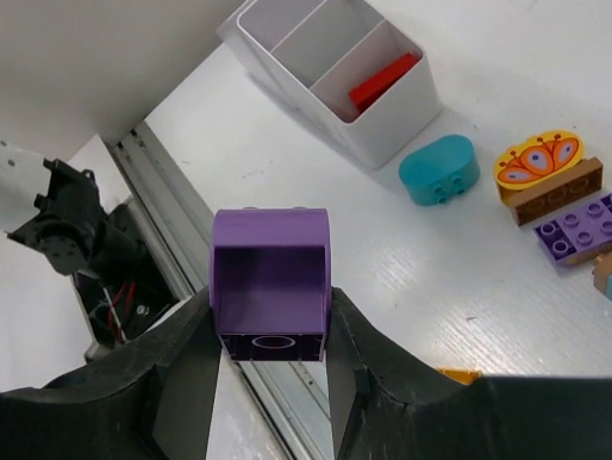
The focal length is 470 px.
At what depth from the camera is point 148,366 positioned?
8.2cm

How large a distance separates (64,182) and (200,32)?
1.319ft

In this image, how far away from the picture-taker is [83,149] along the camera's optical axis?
0.733m

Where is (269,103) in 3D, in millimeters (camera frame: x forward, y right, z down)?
(580, -45, -157)

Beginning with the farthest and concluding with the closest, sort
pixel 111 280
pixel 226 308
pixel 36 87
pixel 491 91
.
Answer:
pixel 36 87 > pixel 111 280 > pixel 491 91 > pixel 226 308

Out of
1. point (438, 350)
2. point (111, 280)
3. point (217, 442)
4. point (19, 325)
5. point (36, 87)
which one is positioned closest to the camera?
point (438, 350)

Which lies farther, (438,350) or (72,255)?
(72,255)

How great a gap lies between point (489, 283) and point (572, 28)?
256 mm

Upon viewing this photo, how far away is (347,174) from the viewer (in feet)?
1.537

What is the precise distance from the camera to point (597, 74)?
0.396 metres

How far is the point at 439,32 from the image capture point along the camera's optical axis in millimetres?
503

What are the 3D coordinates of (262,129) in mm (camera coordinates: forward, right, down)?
(564, -53, -121)

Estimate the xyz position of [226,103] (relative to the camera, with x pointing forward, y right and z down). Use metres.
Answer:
(0.625, -0.106, -0.170)

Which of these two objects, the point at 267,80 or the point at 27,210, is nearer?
the point at 27,210

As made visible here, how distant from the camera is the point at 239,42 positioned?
1.631ft

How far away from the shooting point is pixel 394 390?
0.227 ft

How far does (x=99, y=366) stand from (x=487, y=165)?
1.250 feet

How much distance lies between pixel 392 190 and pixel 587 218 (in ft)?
0.528

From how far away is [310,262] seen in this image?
0.416ft

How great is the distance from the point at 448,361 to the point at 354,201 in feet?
0.567

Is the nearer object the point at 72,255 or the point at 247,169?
the point at 72,255

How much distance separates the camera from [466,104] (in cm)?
44.2

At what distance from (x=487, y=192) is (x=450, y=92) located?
12.3cm
